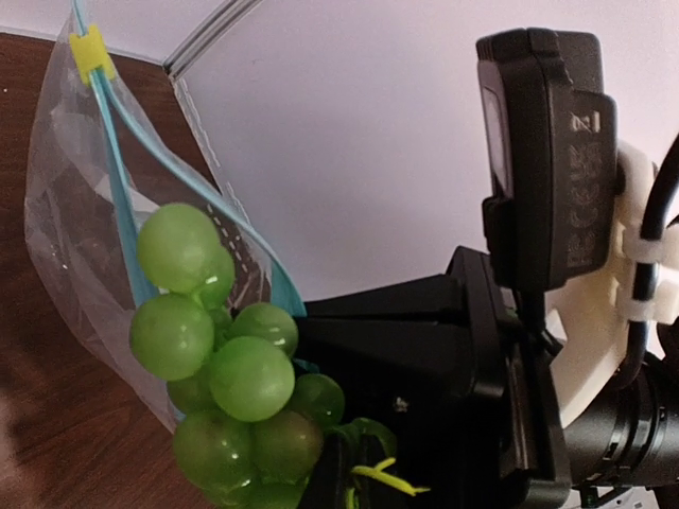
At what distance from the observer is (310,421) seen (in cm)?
8.8

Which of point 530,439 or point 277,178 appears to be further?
point 277,178

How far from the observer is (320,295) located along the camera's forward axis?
506 mm

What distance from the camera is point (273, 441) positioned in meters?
0.082

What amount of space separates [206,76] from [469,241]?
0.475m

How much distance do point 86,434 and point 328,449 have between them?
0.218m

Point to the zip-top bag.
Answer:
(74,245)

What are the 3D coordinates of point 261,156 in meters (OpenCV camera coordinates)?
(-0.126, -0.158, 0.492)

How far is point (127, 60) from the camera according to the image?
37.6cm

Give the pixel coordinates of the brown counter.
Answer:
(42, 444)

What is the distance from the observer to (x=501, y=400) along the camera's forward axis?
85 millimetres

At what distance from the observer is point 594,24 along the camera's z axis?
0.319 metres

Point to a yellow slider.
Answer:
[90,48]

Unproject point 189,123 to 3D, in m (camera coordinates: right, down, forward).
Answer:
(-0.241, -0.214, 0.474)

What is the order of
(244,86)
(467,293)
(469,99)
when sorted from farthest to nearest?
1. (244,86)
2. (469,99)
3. (467,293)

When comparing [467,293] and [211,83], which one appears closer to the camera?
[467,293]

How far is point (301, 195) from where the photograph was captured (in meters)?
0.485

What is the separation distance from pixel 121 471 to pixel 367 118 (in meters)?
0.462

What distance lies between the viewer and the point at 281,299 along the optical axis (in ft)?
0.378

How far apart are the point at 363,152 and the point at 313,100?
10.4cm
